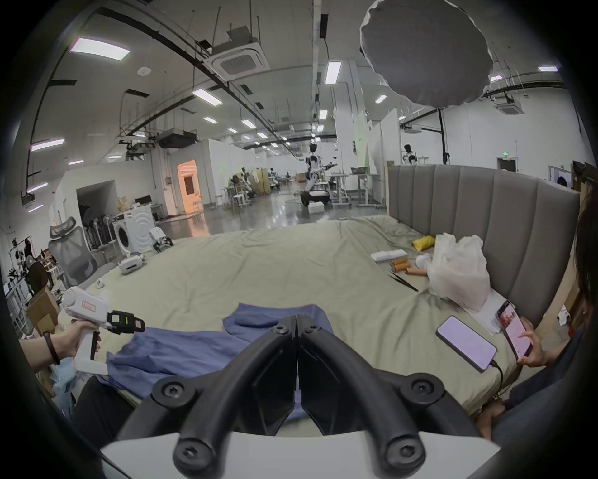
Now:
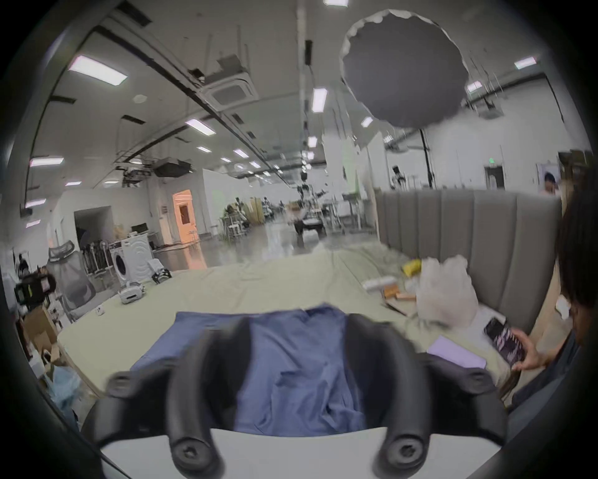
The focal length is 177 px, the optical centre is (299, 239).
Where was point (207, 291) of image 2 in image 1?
[209, 257]
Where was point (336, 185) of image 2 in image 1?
[345, 159]
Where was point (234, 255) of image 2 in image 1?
[238, 224]
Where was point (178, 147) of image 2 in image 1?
[183, 118]
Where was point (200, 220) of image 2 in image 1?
[205, 190]
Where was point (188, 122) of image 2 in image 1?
[194, 92]
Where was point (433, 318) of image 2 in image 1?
[445, 295]
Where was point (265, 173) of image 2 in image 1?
[273, 144]
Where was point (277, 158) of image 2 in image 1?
[286, 129]
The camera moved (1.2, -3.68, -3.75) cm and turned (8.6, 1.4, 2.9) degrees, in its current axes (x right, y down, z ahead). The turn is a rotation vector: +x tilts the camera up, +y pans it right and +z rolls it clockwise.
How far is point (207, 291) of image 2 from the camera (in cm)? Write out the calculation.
Same point in image 1: (209, 257)
Lens distortion: too large to triangulate
Depth ≈ 84.1 cm
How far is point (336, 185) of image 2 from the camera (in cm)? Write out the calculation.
Same point in image 1: (345, 159)
Lens distortion: too large to triangulate
Depth ≈ 577.3 cm
